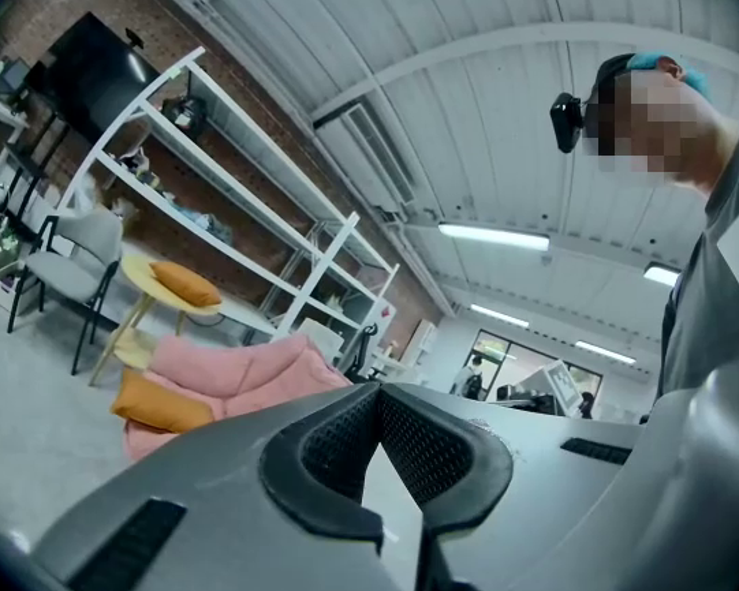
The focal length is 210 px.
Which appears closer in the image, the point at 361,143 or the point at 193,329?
the point at 193,329

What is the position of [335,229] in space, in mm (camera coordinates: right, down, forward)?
(-436, -831, 2531)

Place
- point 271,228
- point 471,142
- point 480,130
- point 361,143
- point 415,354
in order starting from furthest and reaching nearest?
point 415,354 > point 271,228 > point 361,143 > point 471,142 > point 480,130

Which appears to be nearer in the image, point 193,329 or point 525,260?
point 193,329

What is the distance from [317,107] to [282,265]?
79.56 inches

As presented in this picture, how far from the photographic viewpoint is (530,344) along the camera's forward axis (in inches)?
180.70

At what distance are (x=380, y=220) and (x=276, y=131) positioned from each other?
191.2 centimetres

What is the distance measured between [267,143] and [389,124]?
50.39 inches

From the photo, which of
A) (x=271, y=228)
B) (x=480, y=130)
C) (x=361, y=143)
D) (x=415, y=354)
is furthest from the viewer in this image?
(x=415, y=354)

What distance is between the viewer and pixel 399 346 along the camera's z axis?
4885mm

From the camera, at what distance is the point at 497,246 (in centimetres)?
264.0

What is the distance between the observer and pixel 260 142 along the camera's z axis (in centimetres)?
133.7

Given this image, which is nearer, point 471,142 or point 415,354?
point 471,142

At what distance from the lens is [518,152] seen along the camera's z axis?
131.7cm

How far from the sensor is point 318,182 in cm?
237.2

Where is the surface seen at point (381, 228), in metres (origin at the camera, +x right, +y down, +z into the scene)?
(0.202, -1.106, 3.302)

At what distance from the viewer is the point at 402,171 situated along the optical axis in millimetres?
2222

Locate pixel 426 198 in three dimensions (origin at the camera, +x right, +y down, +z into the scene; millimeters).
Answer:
(782, -1320, 2590)

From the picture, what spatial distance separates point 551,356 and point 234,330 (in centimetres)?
658.0

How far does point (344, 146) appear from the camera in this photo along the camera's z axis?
6.529 feet

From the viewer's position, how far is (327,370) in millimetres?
920

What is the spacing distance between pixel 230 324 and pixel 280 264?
2.978 ft

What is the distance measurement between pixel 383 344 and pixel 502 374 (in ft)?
11.28
